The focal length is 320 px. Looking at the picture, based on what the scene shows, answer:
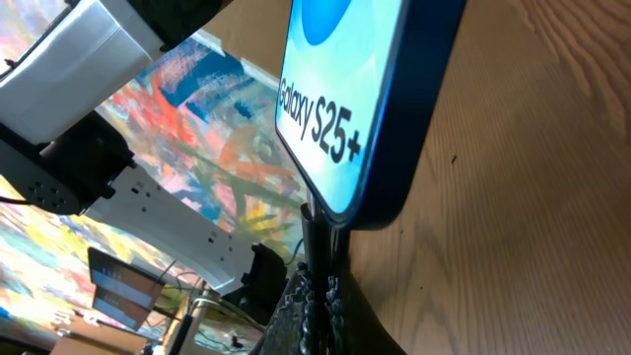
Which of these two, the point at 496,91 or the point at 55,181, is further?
the point at 496,91

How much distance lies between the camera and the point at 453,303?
1.037 ft

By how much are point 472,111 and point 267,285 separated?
1.192 ft

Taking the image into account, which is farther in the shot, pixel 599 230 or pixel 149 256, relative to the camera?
pixel 149 256

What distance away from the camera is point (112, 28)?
0.20 meters

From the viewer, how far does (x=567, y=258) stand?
24.3 cm

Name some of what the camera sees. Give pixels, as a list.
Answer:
- phone [365,99]

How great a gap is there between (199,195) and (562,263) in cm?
124.0

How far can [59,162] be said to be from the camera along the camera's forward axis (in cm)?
29.0

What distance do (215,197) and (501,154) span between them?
1.12 metres

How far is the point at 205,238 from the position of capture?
0.38m

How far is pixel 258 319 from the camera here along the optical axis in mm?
431

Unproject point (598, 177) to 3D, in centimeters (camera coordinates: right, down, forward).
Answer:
(22.8, 0.1, 25.3)

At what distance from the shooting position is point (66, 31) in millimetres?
208

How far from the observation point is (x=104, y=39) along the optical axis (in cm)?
20.8

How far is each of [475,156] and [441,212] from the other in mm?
80

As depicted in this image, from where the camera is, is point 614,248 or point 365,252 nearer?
point 614,248

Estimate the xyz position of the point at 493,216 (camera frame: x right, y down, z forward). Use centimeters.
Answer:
(18.3, 4.1, 32.2)
